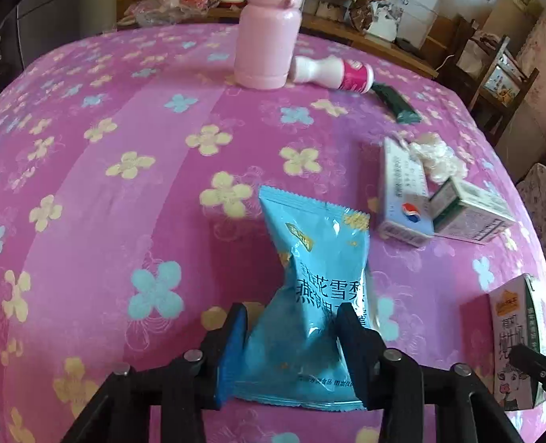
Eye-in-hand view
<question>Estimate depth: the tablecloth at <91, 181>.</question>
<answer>about 6.4 inches</answer>
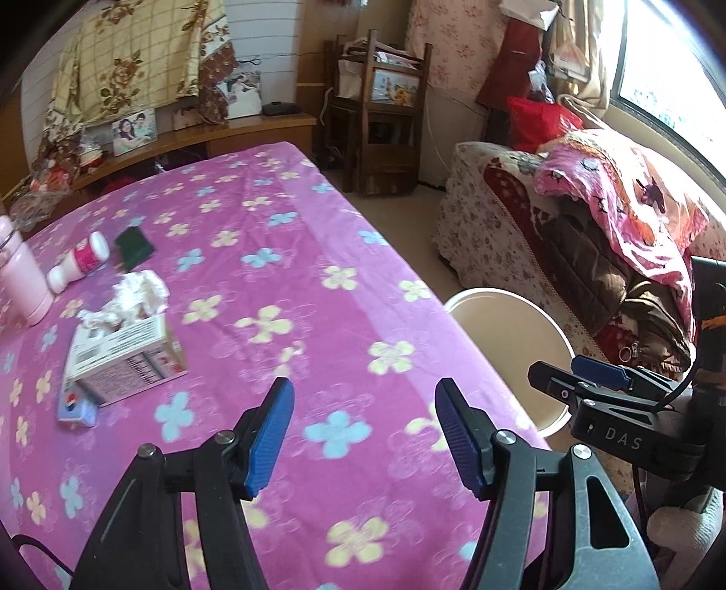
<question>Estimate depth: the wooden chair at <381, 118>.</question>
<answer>about 45.6 inches</answer>
